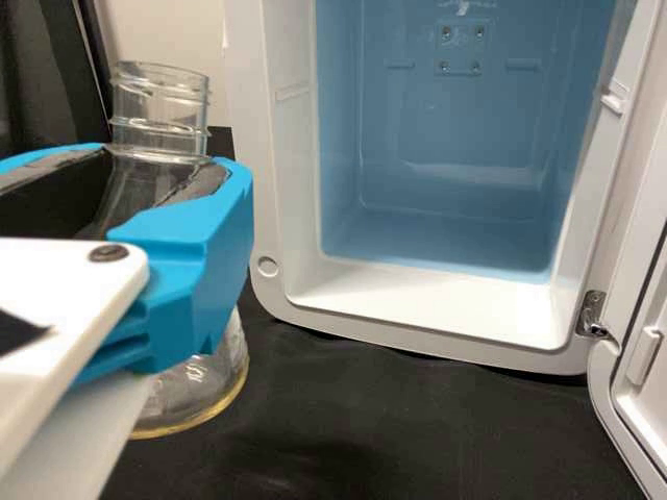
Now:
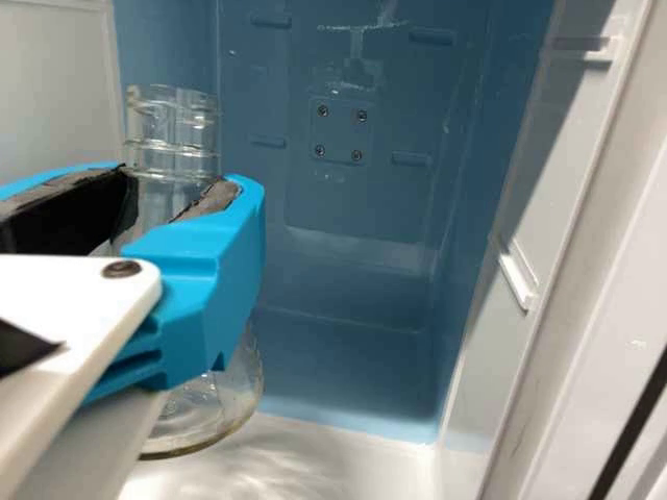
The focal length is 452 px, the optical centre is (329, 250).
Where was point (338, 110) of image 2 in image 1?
[459, 29]
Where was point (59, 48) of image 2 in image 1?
out of view
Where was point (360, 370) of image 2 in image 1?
[480, 245]
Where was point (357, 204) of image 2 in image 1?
[476, 110]
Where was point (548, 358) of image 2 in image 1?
[635, 144]
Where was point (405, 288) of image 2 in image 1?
[519, 182]
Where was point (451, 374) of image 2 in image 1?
[562, 219]
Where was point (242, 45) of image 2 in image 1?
out of view
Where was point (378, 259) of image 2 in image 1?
[494, 159]
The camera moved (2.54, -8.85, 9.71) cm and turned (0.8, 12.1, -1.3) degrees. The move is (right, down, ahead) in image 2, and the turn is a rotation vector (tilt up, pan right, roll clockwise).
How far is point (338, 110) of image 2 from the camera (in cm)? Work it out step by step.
Match in image 1: (459, 29)
Lens distortion: small
Corrected for the turn = (459, 29) rotated by (-0.8, -12.1, 1.3) degrees = (364, 47)
Parallax in y = 47 - 110 = -63 px
Pixels from centre = 47 - 250 = -203 px
Depth = (focal length * move down - pixels from centre * move ahead) / parallax = (452 * (-8.85) - (-203) * 9.71) / (-63) = (-4000.2 - (-1971.13)) / (-63) = -2029.07 / (-63) = 32.2 cm
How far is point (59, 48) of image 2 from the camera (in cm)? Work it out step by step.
Match in image 1: out of view, so can't triangulate
Estimated depth: about 18.7 cm
